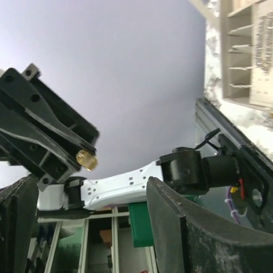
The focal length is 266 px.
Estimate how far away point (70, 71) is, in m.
0.72
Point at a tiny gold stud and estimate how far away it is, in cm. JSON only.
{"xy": [87, 160], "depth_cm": 17.1}
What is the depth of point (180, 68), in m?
0.71
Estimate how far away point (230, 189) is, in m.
0.56
